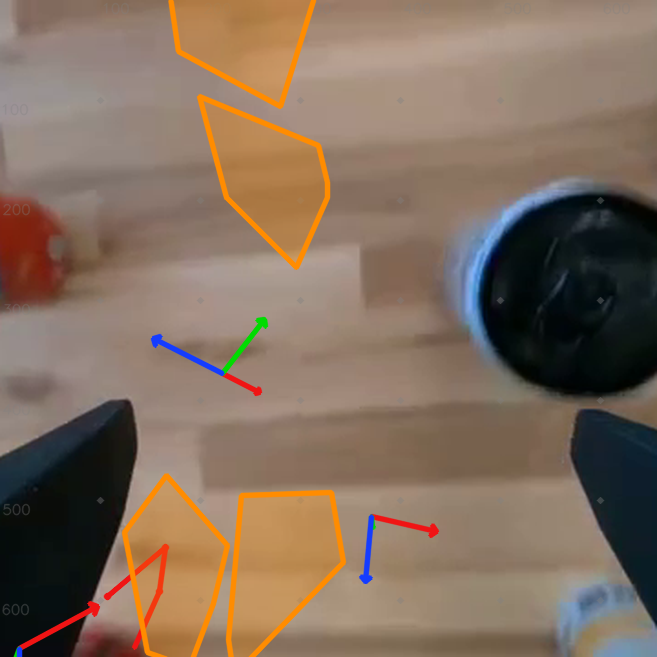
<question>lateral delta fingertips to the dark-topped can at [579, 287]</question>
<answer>I'd say 0.056 m right.</answer>
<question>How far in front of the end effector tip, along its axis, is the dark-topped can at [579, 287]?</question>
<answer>0.046 m or so.</answer>
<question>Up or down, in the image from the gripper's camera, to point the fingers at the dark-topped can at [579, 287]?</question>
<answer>Up in the wrist-cam view.</answer>
